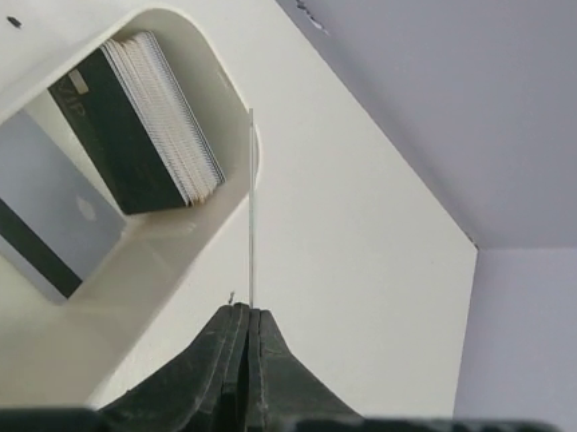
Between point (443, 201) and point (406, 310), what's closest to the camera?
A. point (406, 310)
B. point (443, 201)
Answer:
A.
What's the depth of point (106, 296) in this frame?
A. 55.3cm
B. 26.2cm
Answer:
B.
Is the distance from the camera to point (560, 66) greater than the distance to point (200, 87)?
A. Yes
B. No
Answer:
A.
